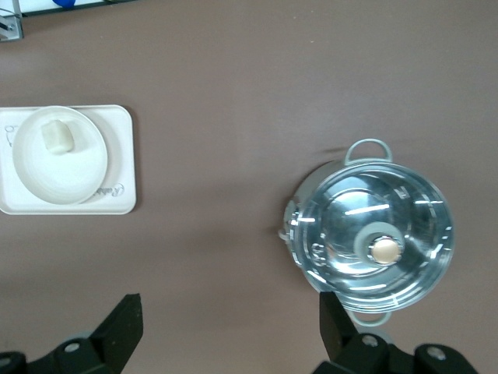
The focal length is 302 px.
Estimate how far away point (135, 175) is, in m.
0.613
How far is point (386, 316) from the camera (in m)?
0.517
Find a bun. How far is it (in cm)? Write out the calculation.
Position in the image: (58, 137)
Opposite edges: (52, 120), (62, 153)
Size in pixels = sqrt((62 - 52)^2 + (153 - 120)^2) = 34 px
Actual size: about 6.7 cm
Distance = focal length * actual size / size in pixels = 302 * 6.7 / 34 = 59.5 cm
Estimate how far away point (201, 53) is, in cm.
57.9
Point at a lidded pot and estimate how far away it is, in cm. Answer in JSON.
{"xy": [374, 242], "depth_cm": 42.0}
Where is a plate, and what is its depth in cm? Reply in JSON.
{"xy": [39, 172], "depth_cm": 62.1}
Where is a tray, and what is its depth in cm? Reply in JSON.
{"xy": [117, 156], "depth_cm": 60.9}
